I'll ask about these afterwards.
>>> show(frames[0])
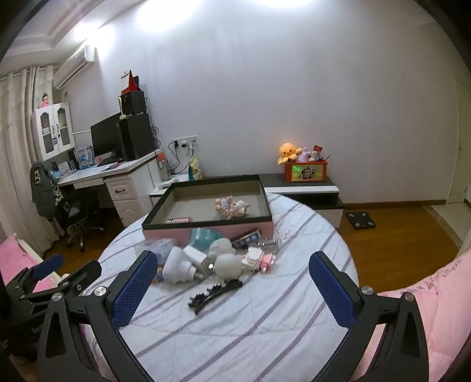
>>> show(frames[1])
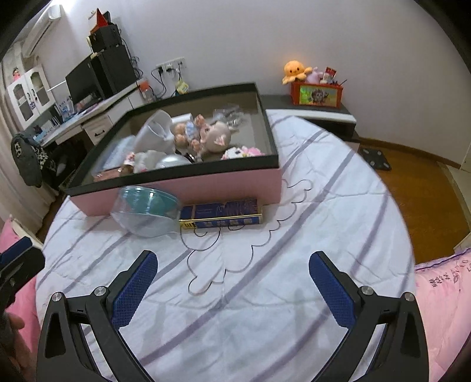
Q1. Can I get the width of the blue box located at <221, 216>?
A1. Somewhere near 1 inch.

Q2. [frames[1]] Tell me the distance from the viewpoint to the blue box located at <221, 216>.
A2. Close to 6 inches.

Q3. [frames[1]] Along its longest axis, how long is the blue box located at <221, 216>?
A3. It's 3 inches long.

